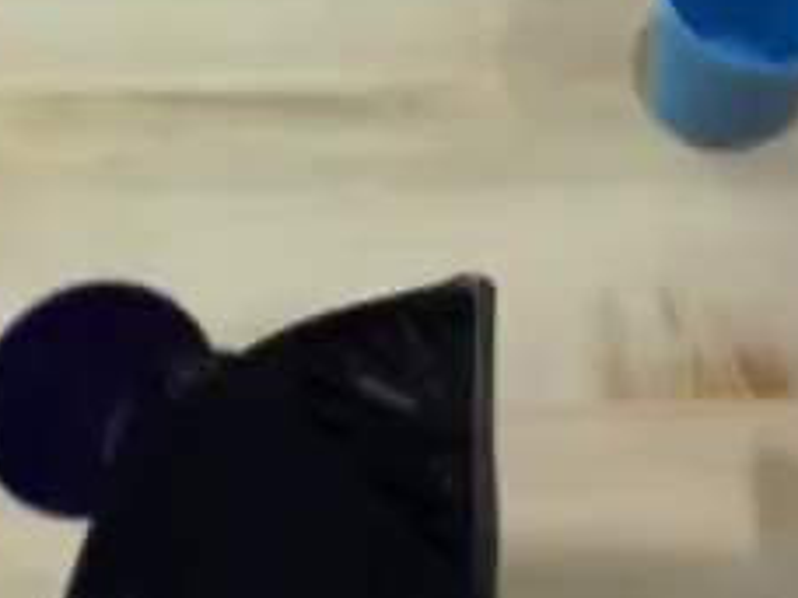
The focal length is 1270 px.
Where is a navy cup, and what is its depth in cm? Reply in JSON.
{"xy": [71, 393], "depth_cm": 43.6}
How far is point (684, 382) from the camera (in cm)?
50.1
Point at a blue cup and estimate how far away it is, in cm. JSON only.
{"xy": [761, 8], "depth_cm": 52.6}
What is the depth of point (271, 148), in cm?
53.4
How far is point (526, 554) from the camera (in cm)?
47.9
